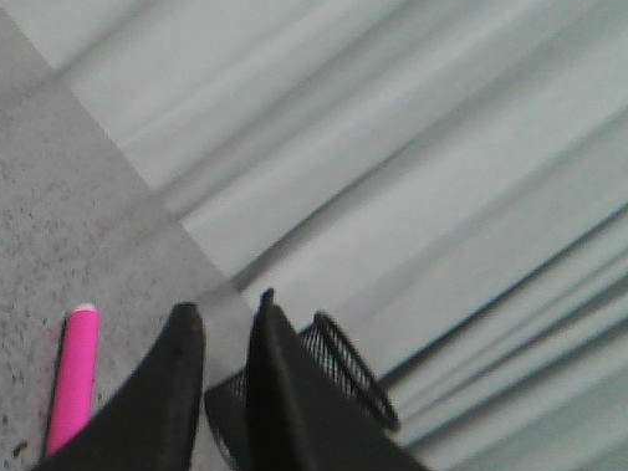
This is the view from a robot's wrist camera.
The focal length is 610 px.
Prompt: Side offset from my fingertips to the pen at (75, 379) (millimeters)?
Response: left by 66

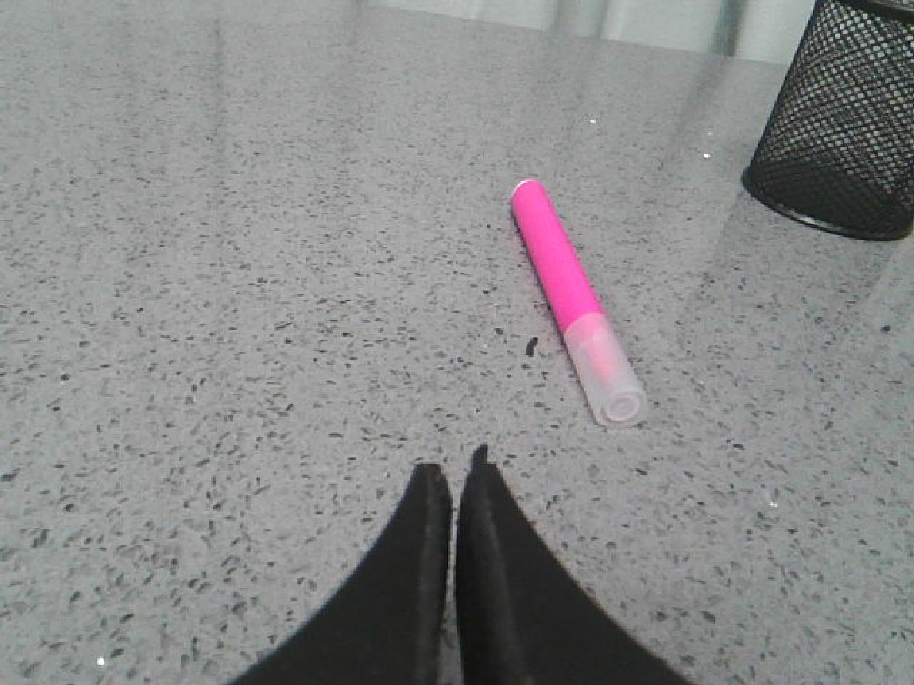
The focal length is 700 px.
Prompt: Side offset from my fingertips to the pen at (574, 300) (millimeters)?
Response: right by 40

